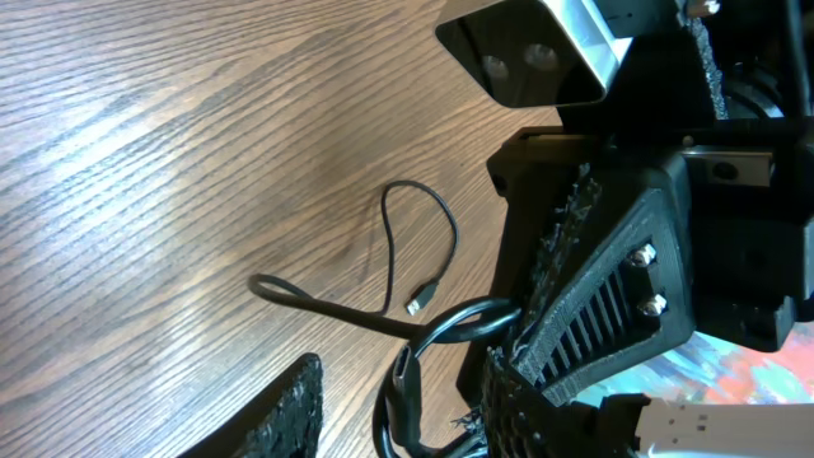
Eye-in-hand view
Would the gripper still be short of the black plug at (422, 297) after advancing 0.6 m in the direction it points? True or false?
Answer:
false
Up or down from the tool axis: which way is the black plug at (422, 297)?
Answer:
down
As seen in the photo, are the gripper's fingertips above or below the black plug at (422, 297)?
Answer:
below
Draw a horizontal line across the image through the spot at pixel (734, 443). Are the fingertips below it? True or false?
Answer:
false
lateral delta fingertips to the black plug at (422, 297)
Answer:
right by 0.015 m
